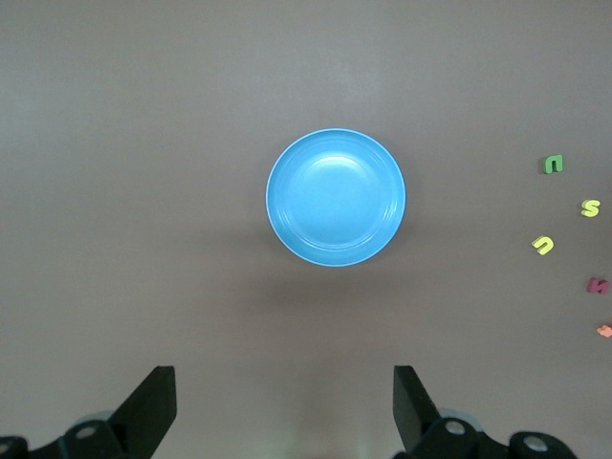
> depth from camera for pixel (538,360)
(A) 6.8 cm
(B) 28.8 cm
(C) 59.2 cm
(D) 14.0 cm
C
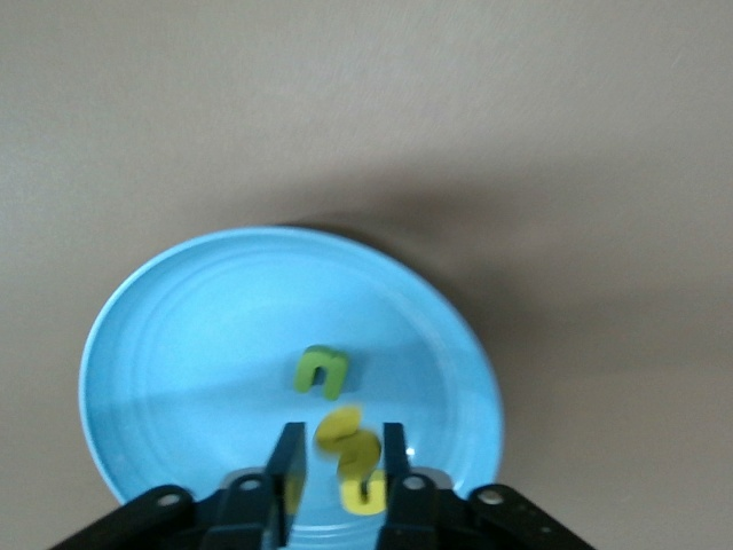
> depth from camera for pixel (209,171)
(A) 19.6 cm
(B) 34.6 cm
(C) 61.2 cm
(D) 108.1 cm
A
